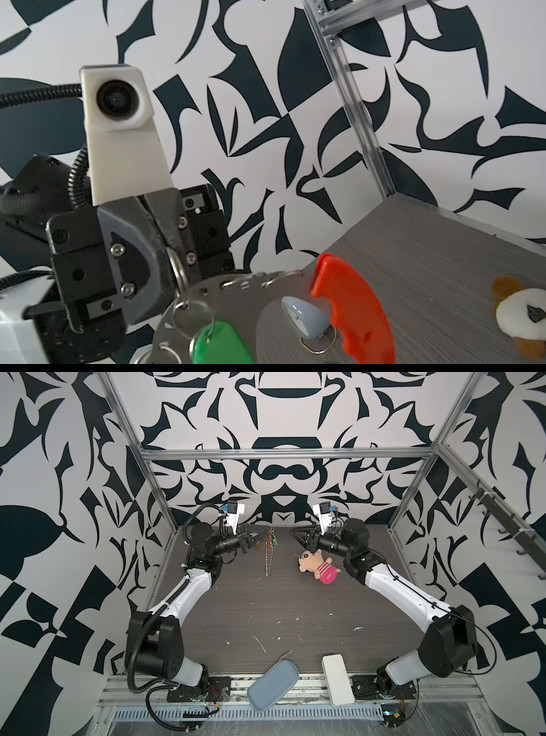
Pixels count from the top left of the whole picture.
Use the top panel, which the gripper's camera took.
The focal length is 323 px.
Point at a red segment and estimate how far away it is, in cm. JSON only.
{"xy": [353, 331], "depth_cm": 12.8}
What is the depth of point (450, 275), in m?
0.543
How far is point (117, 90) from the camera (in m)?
0.185
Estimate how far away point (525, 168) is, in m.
0.490
